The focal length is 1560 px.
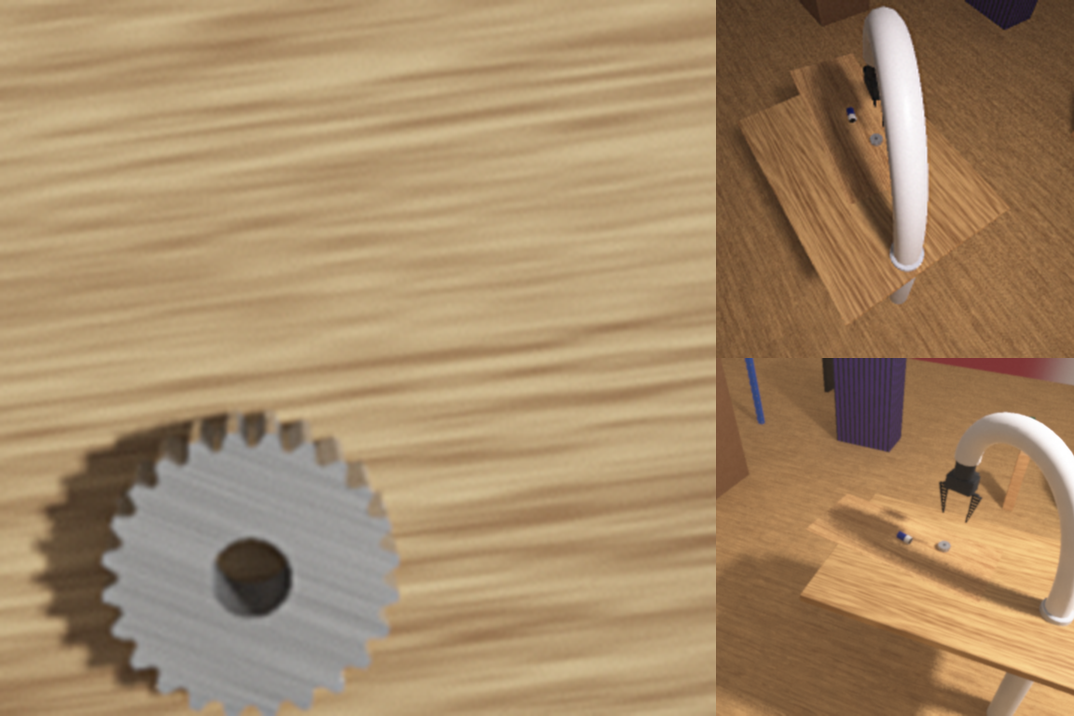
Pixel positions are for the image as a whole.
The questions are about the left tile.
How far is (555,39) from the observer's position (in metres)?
0.230

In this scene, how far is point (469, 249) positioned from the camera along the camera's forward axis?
0.769ft

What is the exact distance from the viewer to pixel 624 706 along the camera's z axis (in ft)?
0.818

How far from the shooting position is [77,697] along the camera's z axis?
243mm
